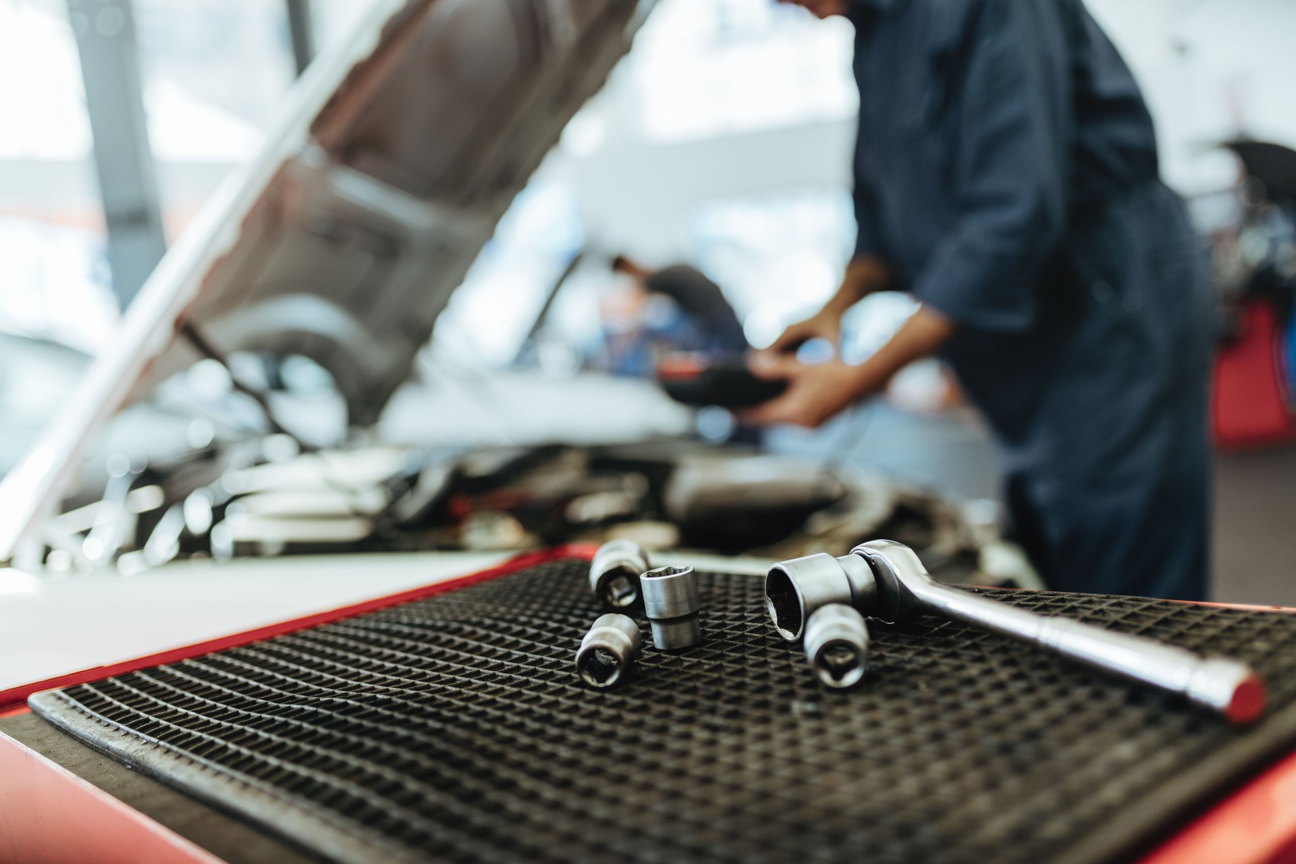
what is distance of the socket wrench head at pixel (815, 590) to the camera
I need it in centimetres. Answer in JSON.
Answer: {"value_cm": 34.2}
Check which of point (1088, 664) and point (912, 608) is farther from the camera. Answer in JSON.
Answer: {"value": "point (912, 608)"}
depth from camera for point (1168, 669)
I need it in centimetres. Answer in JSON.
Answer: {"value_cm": 28.0}
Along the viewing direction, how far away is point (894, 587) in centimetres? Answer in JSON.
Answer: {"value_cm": 35.3}
